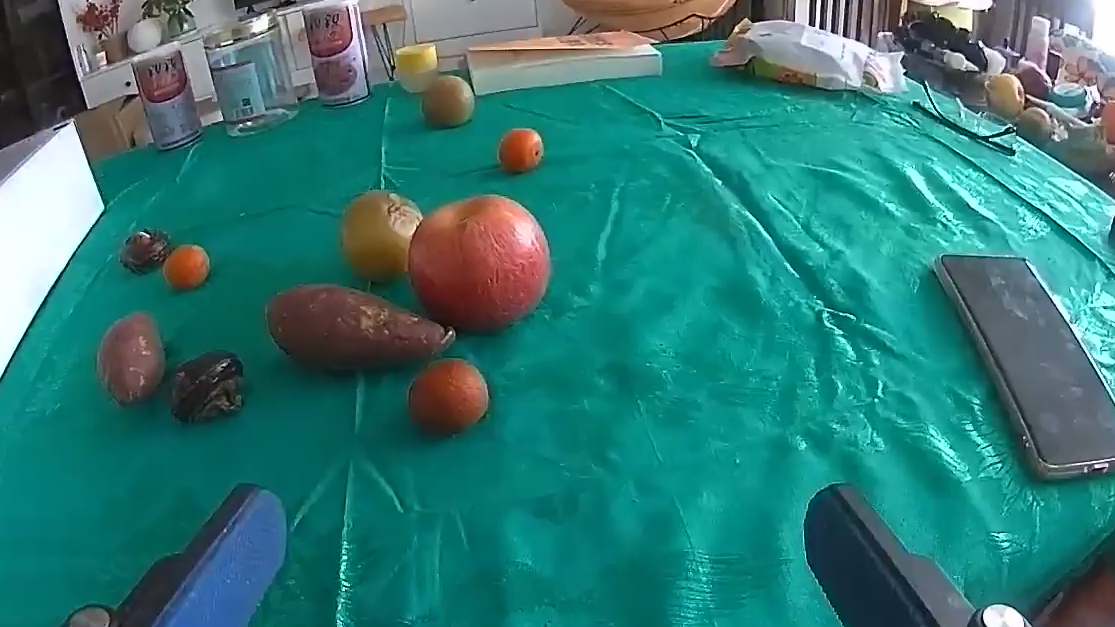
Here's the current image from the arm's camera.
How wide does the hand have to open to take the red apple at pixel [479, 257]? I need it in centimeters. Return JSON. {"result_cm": 6.5}
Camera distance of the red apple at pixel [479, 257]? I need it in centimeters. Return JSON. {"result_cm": 27.0}
